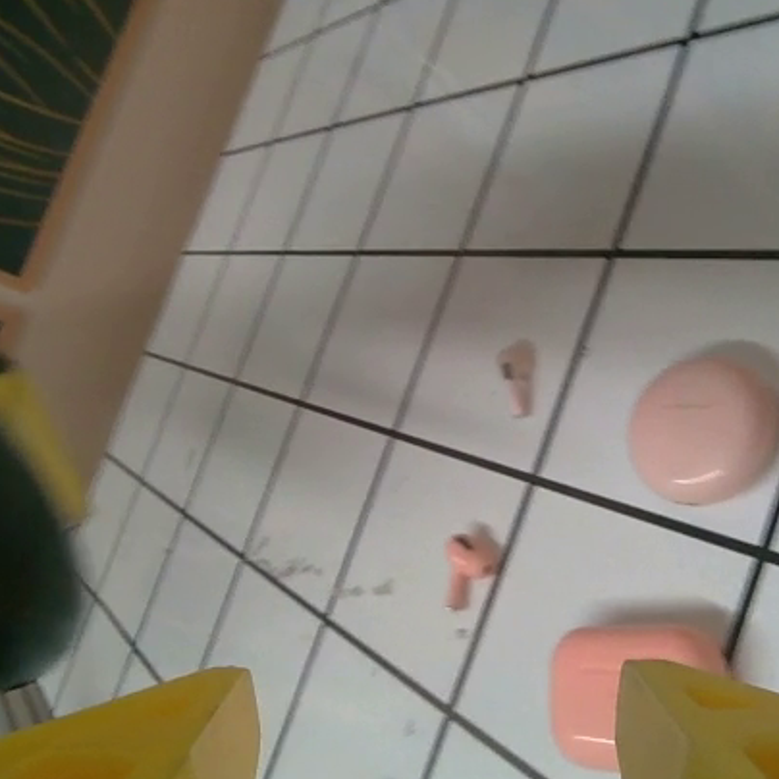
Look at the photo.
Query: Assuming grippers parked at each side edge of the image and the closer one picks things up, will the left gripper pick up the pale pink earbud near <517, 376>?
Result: no
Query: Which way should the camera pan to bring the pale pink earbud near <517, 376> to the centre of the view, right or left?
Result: right
